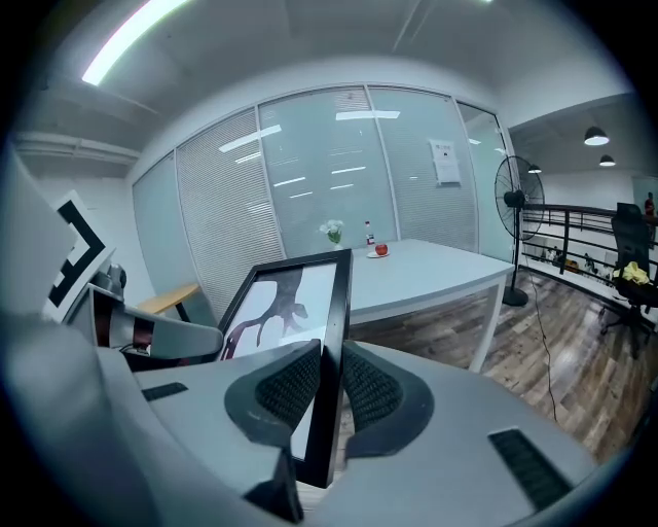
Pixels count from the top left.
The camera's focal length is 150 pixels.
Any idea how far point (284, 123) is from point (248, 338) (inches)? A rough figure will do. Approximately 68 in.
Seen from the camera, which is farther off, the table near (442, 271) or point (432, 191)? Point (432, 191).
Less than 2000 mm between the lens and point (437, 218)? Yes.
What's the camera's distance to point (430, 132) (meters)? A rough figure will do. Approximately 1.15 m.
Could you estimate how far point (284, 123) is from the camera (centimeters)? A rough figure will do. Approximately 112 cm.
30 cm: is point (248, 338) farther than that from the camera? No.
